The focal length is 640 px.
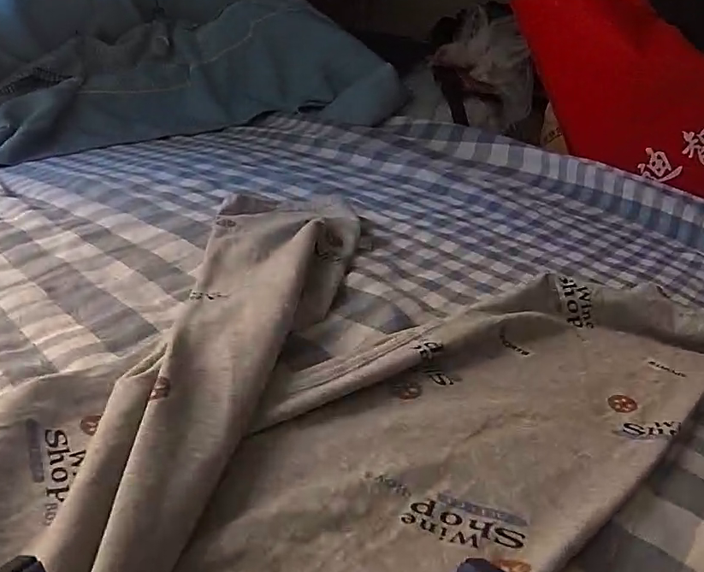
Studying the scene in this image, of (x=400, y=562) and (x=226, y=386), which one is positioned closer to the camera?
(x=400, y=562)

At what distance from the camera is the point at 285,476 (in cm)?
24.1

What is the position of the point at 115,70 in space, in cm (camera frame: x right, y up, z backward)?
(-43.7, 43.6, -112.9)

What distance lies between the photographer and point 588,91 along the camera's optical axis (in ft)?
2.345

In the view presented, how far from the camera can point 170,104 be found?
40.16 inches

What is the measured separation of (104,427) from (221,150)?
2.091ft

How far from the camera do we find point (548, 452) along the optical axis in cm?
27.0

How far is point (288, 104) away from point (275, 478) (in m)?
0.936

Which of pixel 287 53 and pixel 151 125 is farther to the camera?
pixel 287 53

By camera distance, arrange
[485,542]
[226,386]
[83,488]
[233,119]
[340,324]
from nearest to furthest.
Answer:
[83,488]
[485,542]
[226,386]
[340,324]
[233,119]

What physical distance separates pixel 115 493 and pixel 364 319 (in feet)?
0.692

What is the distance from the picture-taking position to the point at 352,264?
18.08 inches

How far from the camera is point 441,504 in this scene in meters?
0.234

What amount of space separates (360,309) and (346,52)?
2.802ft

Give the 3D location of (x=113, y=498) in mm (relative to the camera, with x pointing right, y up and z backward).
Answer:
(-77, -68, -187)

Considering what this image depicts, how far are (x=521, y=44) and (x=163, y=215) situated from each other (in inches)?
31.25

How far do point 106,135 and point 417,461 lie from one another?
2.661ft

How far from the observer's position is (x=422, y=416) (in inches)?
11.29

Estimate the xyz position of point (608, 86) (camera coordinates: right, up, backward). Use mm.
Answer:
(306, 244, -686)

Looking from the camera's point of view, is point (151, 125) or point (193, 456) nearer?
point (193, 456)

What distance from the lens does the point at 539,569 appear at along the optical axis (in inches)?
8.02

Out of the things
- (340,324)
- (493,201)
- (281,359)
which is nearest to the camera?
(281,359)

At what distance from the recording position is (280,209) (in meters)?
0.556
